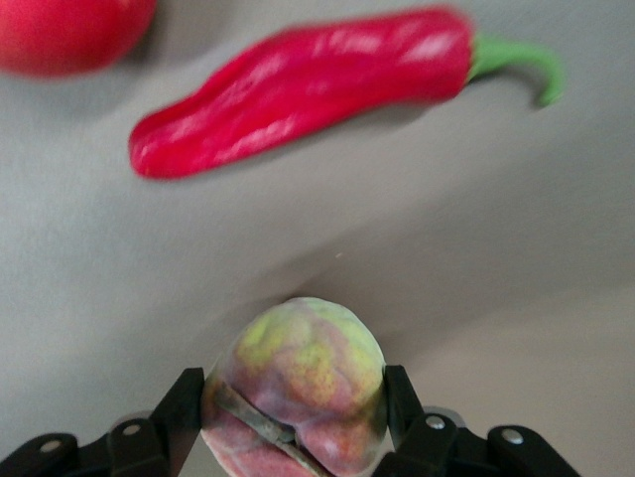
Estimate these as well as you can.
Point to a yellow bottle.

yellow bottle not found

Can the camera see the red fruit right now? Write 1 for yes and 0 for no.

1

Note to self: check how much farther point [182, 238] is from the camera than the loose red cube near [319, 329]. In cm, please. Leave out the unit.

not in frame

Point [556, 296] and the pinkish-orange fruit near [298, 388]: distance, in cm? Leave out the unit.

14.0

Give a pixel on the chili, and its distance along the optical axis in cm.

[308, 84], 12.5cm

